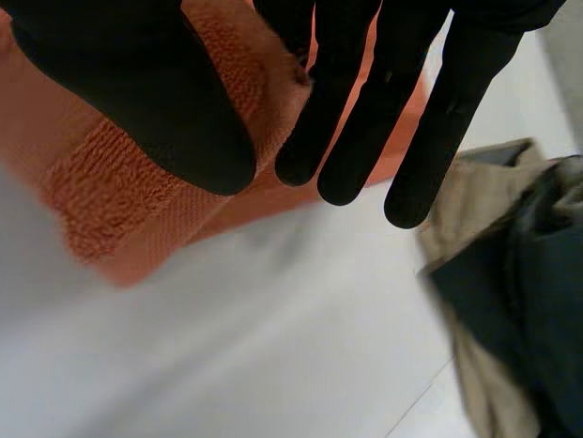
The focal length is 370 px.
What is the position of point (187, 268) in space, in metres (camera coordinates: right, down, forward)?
(-0.051, 0.024, 0.183)

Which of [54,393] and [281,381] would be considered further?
[281,381]

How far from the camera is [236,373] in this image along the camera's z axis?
19.3 cm

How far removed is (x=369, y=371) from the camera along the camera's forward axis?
0.24 meters

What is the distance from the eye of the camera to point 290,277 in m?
0.21

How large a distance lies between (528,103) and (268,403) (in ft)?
1.49

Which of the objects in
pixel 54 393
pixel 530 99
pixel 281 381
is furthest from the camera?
pixel 530 99

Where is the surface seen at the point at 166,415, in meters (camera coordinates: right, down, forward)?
(-0.058, 0.092, 0.172)

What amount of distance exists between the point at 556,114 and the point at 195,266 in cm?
53.7

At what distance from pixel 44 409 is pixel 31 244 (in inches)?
2.61

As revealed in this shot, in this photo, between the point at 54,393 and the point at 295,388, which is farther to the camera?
the point at 295,388

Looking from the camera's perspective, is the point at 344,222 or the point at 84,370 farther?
the point at 344,222

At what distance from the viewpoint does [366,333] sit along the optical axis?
0.24 meters

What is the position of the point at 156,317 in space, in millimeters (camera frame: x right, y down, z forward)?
(-63, 46, 174)

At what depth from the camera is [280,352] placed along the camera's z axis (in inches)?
8.18

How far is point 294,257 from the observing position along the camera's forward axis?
0.22 m

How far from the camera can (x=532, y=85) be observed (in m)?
0.46

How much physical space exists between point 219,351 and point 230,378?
0.02 metres

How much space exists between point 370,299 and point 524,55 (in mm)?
412

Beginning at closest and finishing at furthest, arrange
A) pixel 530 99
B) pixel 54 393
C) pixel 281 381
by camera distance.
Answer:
pixel 54 393 → pixel 281 381 → pixel 530 99

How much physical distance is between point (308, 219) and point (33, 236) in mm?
137

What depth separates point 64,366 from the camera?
152 millimetres

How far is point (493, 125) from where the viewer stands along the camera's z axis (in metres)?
0.39
